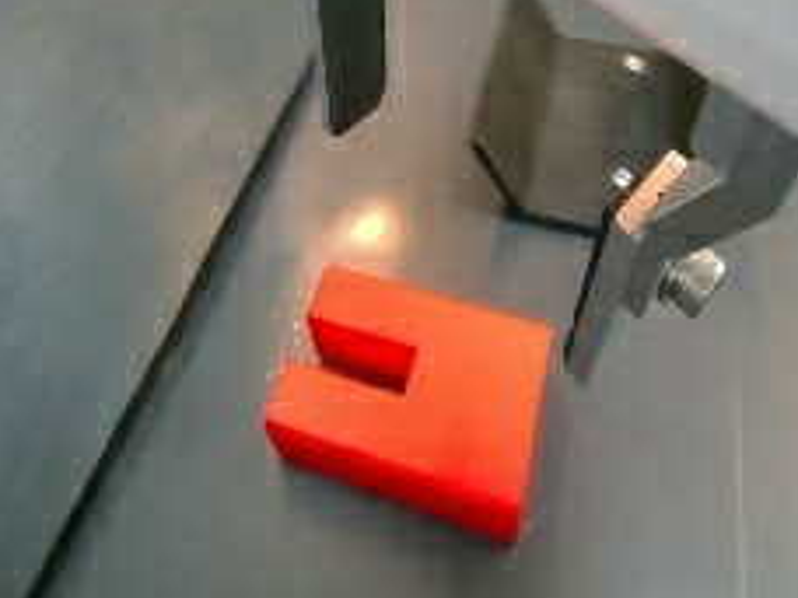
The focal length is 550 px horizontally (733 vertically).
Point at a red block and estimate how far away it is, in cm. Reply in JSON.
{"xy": [449, 424], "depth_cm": 20.4}
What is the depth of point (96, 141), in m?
0.249
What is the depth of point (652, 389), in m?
0.231
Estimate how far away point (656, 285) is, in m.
0.109
